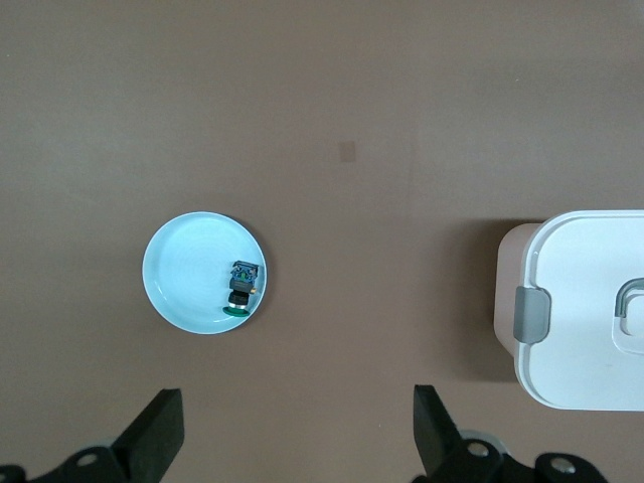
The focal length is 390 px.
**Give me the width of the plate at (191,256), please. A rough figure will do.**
18 centimeters

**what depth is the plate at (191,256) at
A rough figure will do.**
59 centimeters

